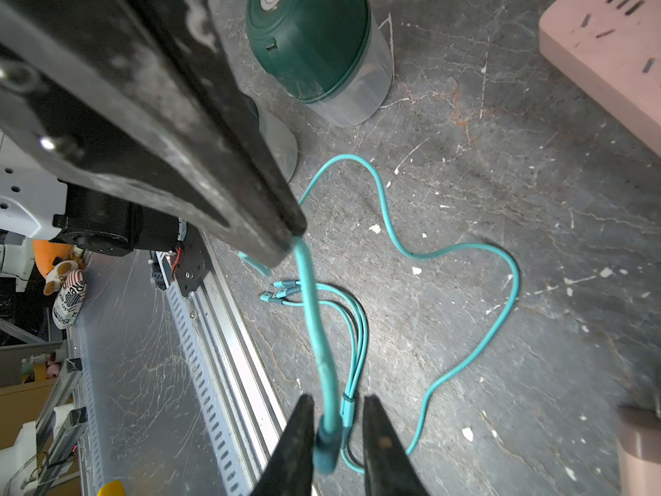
camera range to the point at (x=327, y=463) - 6.4 cm
Distance (the point at (x=458, y=446), the point at (x=643, y=188)) - 19.1 cm
the point at (x=450, y=125) z-depth - 22.3 cm
closer to viewer the point at (x=458, y=446) vs the point at (x=141, y=419) - the point at (x=458, y=446)
the point at (x=643, y=188) depth value - 15.2 cm
depth reading for the point at (x=466, y=199) - 20.9 cm
camera-to-point at (x=393, y=95) distance - 25.7 cm
